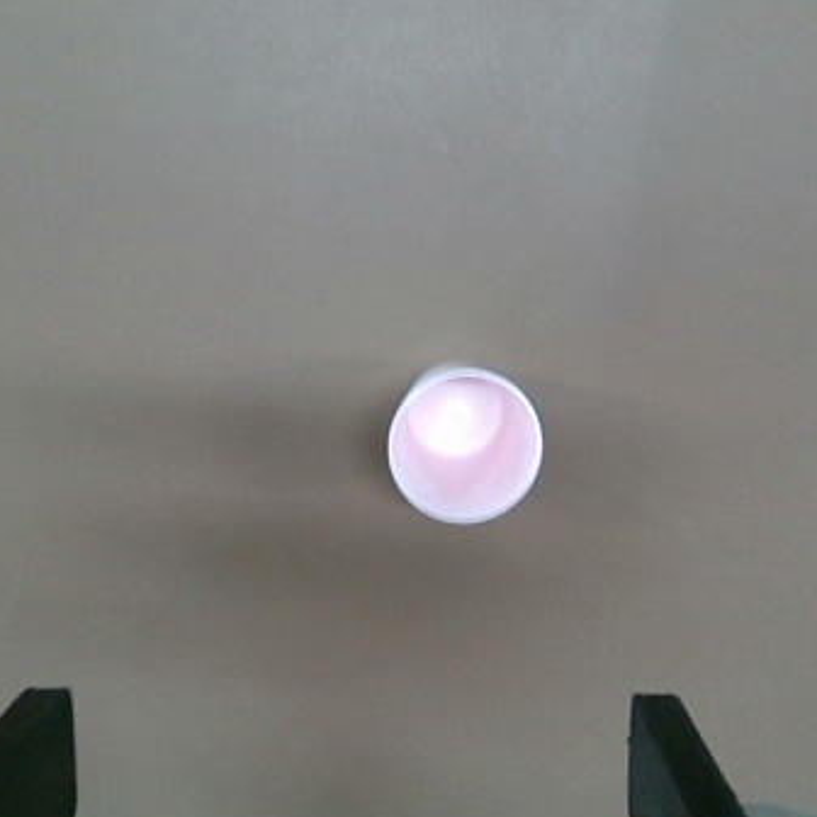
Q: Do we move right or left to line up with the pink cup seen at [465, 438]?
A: Confirmed: right.
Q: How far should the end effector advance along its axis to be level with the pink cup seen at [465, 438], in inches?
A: 15.0 in along the approach axis.
